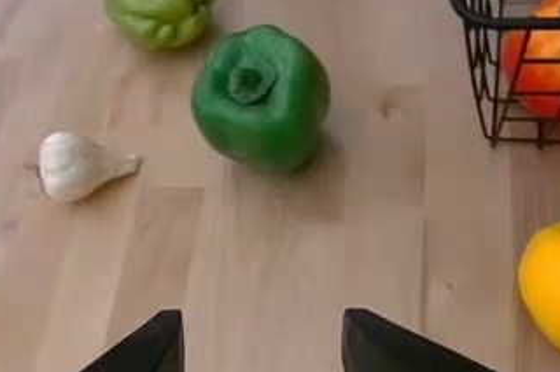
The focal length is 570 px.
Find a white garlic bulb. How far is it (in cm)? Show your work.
Pixel: (83, 165)
Opposite edges: (75, 199), (94, 143)
Size in the image = √((94 − 75)² + (199 − 143)²) = 59 px
Physical size ≈ 4.1 cm
Depth = focal length × physical size ÷ size in the image = 570 × 4.1 ÷ 59 = 39.6 cm
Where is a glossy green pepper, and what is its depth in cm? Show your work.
Pixel: (261, 89)
Opposite edges: (235, 160), (296, 38)
Size in the image = √((296 − 235)² + (160 − 38)²) = 136 px
Physical size ≈ 7.6 cm
Depth = focal length × physical size ÷ size in the image = 570 × 7.6 ÷ 136 = 31.9 cm
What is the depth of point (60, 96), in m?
0.46
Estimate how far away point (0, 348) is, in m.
0.38
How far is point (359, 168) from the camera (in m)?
0.36
